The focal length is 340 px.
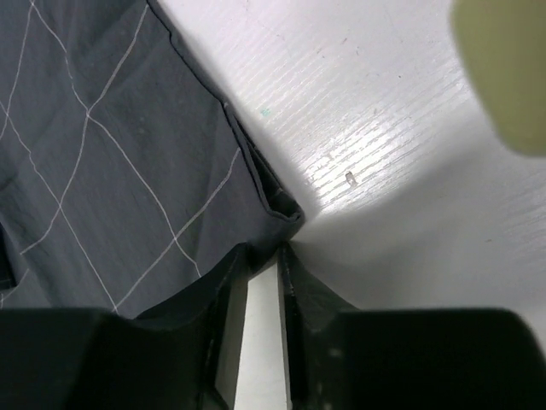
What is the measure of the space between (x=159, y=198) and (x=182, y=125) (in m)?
0.044

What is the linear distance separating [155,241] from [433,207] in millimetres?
143

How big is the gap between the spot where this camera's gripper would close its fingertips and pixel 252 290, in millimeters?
26

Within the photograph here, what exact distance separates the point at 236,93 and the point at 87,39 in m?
0.104

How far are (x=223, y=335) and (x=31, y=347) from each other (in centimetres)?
4.6

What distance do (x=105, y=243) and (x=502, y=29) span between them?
22.6cm

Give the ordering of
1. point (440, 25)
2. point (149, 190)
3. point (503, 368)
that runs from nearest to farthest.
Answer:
point (503, 368) < point (440, 25) < point (149, 190)

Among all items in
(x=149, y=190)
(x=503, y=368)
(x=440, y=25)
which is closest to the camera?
(x=503, y=368)

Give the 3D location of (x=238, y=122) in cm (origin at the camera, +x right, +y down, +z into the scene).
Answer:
(-1.6, -3.6, 14.5)

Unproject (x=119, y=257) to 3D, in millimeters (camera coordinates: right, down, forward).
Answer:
(-98, 32, 213)

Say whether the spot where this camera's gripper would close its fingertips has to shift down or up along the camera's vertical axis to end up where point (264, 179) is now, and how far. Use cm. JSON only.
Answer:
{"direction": "up", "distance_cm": 3.0}

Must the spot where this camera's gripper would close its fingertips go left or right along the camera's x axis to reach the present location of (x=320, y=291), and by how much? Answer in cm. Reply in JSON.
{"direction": "right", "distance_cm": 1.8}

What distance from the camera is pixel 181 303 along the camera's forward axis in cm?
8.3

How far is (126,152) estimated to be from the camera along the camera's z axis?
0.599 ft

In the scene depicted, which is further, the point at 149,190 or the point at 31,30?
the point at 31,30

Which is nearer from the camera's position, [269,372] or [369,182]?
[369,182]

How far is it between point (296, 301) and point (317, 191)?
0.059 meters

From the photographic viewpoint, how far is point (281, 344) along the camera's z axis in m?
0.160

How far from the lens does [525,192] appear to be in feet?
0.320

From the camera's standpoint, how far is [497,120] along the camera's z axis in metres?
0.098

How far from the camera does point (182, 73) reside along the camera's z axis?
15.0 cm

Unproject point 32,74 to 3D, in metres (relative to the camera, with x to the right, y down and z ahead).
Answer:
(-0.158, -0.087, 0.218)

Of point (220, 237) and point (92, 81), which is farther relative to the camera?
point (92, 81)

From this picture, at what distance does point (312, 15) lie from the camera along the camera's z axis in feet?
0.393

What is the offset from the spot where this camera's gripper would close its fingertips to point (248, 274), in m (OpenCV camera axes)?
(-0.006, 0.010, 0.000)

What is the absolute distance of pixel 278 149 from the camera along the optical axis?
138 millimetres

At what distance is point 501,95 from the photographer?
0.096 meters
